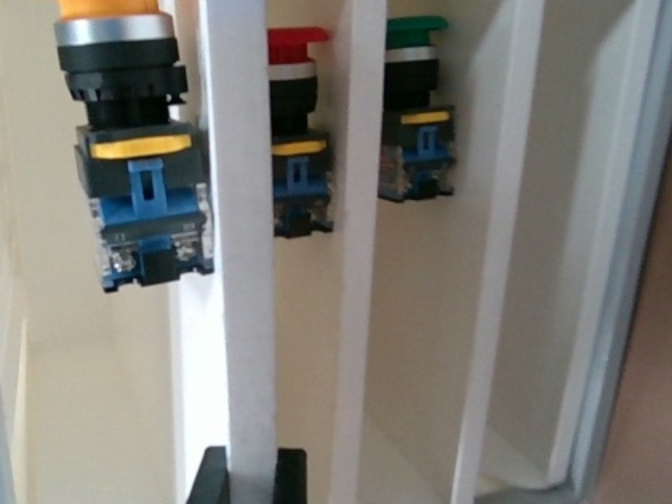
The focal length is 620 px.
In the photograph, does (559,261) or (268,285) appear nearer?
(268,285)

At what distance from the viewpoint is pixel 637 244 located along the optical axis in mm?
289

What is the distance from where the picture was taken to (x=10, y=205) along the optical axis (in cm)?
33.3

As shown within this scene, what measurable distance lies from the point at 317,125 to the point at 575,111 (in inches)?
4.93

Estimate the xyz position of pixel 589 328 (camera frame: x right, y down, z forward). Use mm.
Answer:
(121, 37, 304)

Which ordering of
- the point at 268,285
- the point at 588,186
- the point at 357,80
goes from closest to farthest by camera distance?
the point at 268,285 < the point at 357,80 < the point at 588,186

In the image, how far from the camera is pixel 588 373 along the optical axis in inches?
12.32

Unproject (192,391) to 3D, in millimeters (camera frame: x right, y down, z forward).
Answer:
(-46, 44, 193)

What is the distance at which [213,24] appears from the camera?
0.386ft

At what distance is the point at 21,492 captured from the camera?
9.74 inches

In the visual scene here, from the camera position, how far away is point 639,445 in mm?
305

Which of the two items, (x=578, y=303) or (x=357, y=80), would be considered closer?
(x=357, y=80)

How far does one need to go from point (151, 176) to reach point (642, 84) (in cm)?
21.9

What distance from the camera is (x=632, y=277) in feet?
0.965

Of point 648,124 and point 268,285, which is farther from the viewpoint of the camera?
point 648,124

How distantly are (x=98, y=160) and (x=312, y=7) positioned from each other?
0.116m

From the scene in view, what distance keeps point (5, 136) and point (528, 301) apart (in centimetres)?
29.3

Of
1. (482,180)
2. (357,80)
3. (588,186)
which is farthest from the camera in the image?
(588,186)

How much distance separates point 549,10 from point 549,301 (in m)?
0.136

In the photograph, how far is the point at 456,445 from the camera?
0.287 m

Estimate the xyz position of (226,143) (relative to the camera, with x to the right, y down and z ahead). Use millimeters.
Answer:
(-22, -22, 124)

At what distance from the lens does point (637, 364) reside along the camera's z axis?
0.998 feet

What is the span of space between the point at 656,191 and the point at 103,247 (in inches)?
9.72
